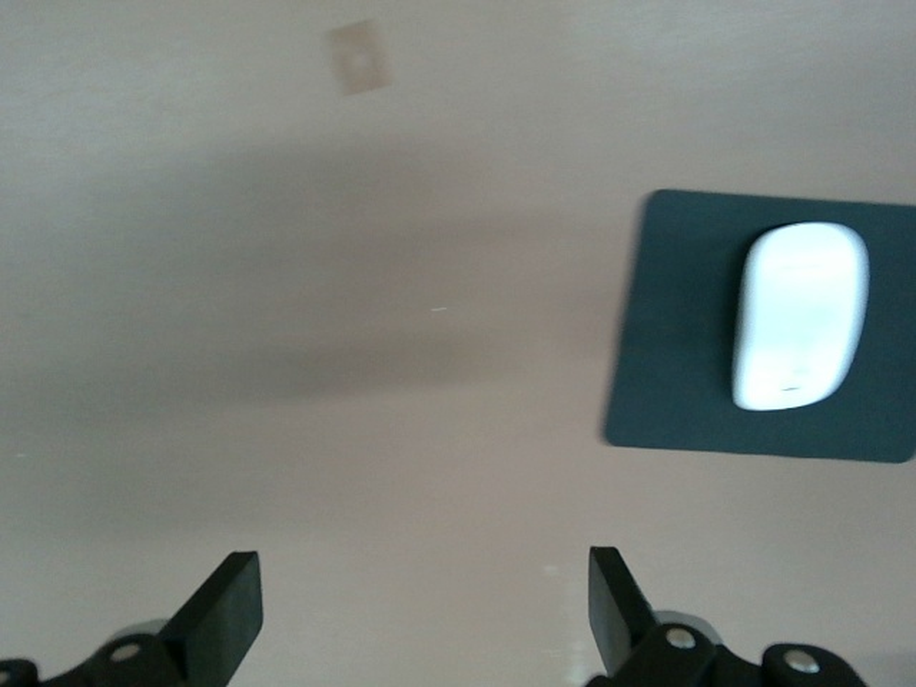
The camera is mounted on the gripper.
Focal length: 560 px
* **the white mouse @ <806, 271> in-plane end effector correction:** 0.189 meters right, 0.092 meters up
* **remaining stroke from the jaw tips to the white mouse @ <806, 271>:** 0.131 meters
